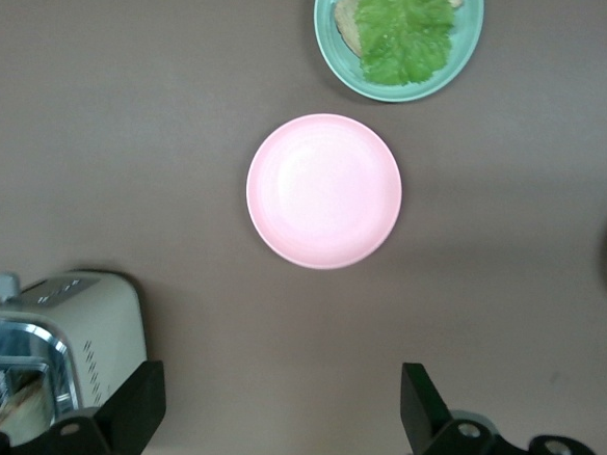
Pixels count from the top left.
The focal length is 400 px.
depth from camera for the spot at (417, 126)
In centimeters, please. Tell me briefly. About 52.2 centimetres from the camera.
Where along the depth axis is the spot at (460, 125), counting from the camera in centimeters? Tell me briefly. 51.8 centimetres or so.
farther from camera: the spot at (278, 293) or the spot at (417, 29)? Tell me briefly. The spot at (278, 293).
